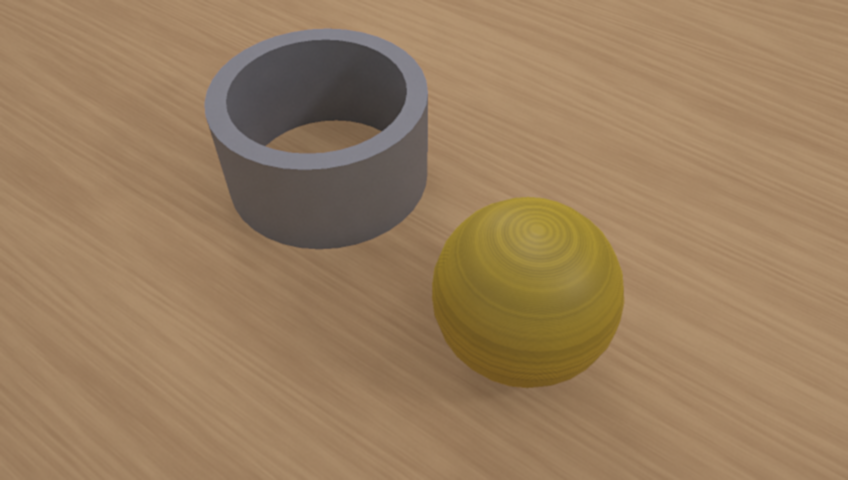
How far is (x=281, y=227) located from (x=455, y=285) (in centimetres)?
10.1

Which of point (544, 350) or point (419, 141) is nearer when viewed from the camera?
point (544, 350)

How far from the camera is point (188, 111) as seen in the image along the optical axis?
1.183 ft

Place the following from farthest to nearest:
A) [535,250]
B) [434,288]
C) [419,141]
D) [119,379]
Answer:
[419,141]
[119,379]
[434,288]
[535,250]

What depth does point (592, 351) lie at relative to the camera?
0.736ft

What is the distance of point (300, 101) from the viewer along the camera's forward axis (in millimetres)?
342

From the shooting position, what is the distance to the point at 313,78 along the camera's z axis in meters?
0.334

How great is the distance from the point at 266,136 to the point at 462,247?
0.503 ft

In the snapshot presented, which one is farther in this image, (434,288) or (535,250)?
(434,288)

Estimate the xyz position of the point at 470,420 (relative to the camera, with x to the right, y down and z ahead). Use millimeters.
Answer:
(17, 65, 250)

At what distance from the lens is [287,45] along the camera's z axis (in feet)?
1.038

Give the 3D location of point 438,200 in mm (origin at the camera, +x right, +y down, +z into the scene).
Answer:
(7, -18, 320)

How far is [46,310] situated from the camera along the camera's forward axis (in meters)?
0.281

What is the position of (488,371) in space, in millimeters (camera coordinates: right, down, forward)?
(21, 43, 229)

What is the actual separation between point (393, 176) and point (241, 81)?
8.4 cm

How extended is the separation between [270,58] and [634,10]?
23.0 cm

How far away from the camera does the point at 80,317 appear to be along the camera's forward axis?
0.279m

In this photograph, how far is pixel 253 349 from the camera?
269 millimetres

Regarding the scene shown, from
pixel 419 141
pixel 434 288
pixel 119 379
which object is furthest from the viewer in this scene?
pixel 419 141

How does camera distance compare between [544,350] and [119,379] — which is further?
[119,379]

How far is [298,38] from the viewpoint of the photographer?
0.319 metres

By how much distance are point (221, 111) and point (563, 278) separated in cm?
15.9

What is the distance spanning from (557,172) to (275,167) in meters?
0.137
